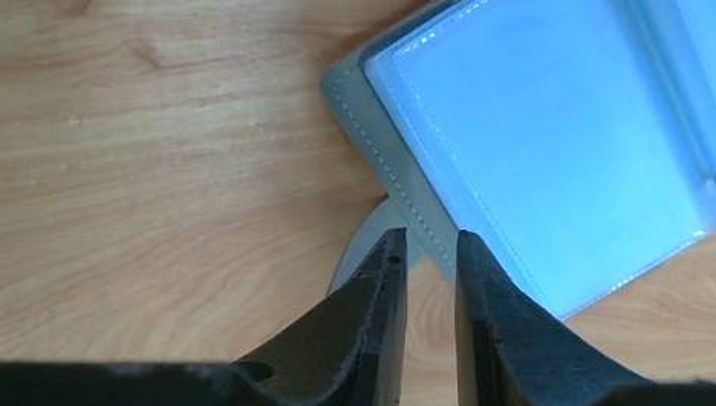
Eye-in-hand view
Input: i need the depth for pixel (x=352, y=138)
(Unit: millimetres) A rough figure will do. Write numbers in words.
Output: one hundred seventy-one millimetres
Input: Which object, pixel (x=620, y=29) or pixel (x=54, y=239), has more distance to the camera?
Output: pixel (x=54, y=239)
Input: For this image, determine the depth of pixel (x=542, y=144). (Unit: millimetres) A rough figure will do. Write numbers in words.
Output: one hundred seventy-two millimetres
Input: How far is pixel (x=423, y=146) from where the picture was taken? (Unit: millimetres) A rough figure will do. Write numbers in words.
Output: one hundred sixty-eight millimetres
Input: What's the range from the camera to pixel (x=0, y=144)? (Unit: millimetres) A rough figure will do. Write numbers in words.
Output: one hundred eighty millimetres
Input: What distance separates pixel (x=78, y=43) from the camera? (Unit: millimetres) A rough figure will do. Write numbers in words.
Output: one hundred seventy millimetres
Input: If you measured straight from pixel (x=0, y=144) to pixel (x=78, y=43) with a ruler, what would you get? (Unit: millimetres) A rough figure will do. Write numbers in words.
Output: thirty-five millimetres
